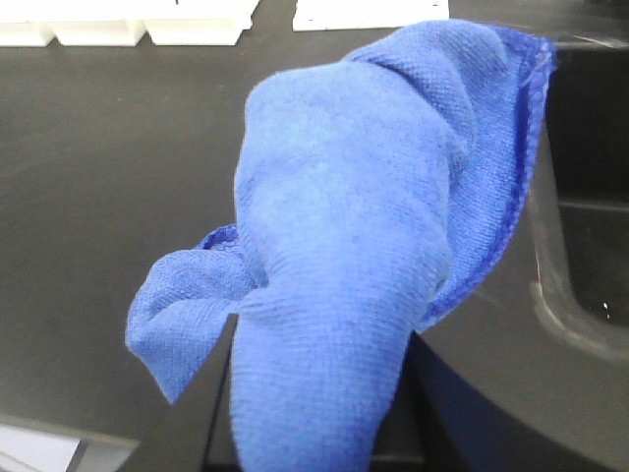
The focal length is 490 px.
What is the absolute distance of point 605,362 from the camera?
340mm

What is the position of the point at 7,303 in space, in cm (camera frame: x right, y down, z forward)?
(-27.5, 7.4, 43.8)

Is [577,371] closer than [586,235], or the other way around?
[577,371]

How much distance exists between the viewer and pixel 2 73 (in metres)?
0.726

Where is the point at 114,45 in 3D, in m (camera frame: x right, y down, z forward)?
(-0.305, -0.265, 0.744)

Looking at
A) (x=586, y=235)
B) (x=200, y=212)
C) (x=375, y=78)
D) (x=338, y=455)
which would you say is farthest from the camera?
(x=586, y=235)

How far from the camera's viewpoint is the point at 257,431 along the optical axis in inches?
3.35

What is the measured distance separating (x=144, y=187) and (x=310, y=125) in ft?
1.463

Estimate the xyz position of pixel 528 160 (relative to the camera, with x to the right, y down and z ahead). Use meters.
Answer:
(0.063, -0.018, 0.146)

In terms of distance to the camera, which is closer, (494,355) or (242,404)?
(242,404)

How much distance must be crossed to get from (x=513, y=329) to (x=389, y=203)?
29.7 cm

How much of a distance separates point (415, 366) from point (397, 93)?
0.065m

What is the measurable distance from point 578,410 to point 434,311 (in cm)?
25.5

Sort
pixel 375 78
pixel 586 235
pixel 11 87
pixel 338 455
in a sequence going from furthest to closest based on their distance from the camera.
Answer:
pixel 586 235 > pixel 11 87 > pixel 375 78 > pixel 338 455

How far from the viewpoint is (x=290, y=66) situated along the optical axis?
0.646 meters

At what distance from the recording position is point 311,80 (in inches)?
4.90

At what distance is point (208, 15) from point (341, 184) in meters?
0.624

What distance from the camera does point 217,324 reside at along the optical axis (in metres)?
0.123

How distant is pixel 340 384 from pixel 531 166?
9.3cm

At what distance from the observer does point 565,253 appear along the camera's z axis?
40.6 cm

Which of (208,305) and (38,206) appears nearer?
(208,305)

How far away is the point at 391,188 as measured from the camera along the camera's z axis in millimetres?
112

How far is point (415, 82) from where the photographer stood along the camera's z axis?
0.401ft
